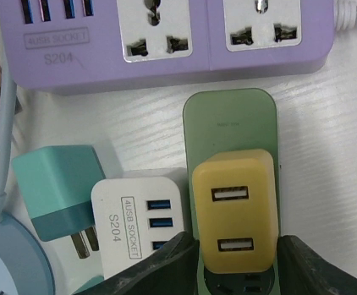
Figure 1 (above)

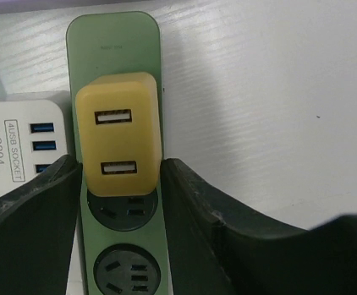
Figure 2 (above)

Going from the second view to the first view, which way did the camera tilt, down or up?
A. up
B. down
A
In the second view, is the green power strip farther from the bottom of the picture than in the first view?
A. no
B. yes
B
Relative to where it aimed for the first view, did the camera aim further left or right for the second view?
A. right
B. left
A
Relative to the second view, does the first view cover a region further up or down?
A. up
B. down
A
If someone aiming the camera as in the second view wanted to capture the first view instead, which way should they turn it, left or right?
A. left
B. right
A
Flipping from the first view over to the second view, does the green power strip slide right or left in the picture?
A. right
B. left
B
